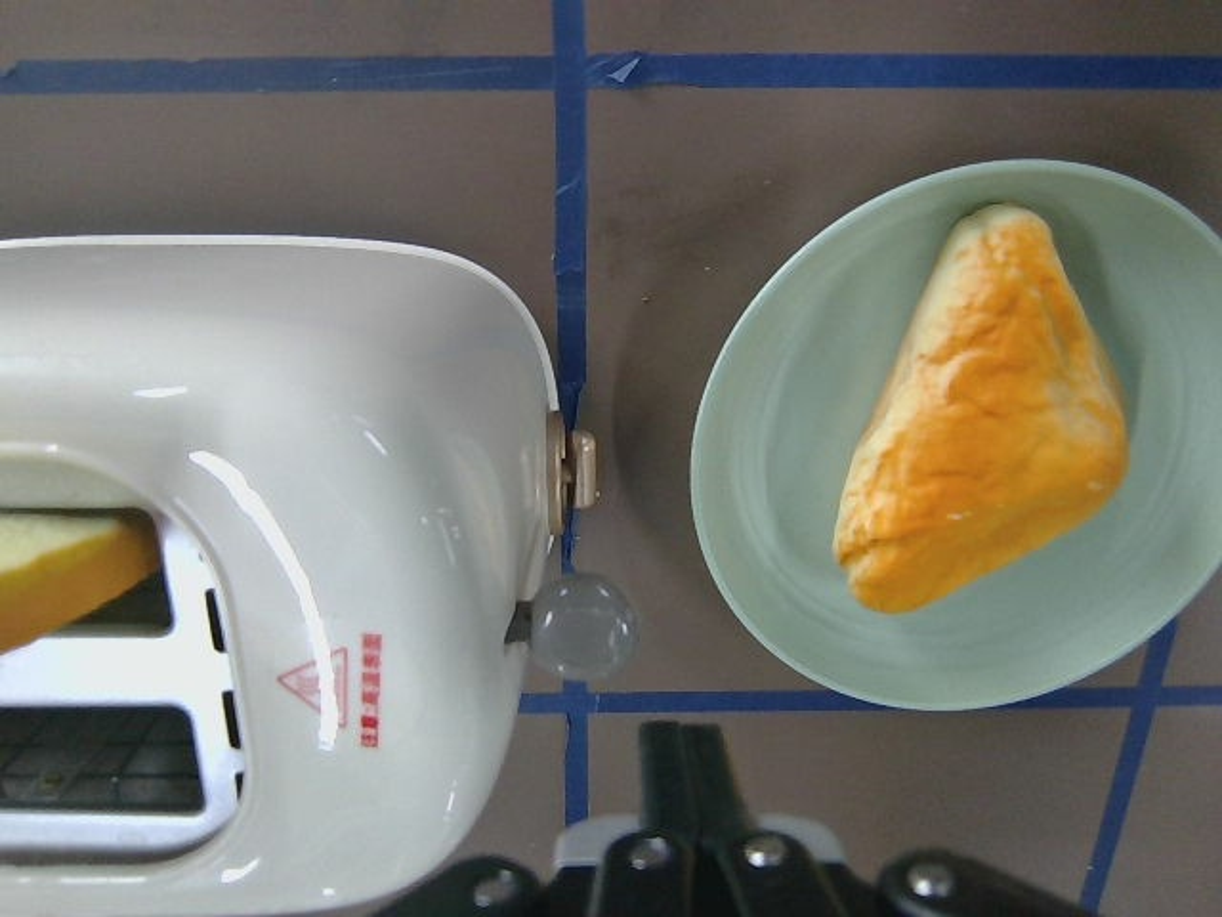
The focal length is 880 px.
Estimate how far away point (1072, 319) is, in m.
0.271
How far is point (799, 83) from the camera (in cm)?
28.0
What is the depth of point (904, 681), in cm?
33.8
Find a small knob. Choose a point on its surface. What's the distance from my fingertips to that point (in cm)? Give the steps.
Where the fingertips would meet: pixel (681, 784), depth ≈ 16.0 cm
Small knob: pixel (583, 621), depth ≈ 18.3 cm
Ahead = object depth − fingertip depth = 18.3 − 16.0 = 2.3 cm
Right of the fingertips ≈ -1.9 cm
Down from the fingertips ≈ -2.5 cm
Distance = √(ahead² + right² + down²) = √(2.3² + (-1.9)² + (-2.5)²) = 3.9 cm
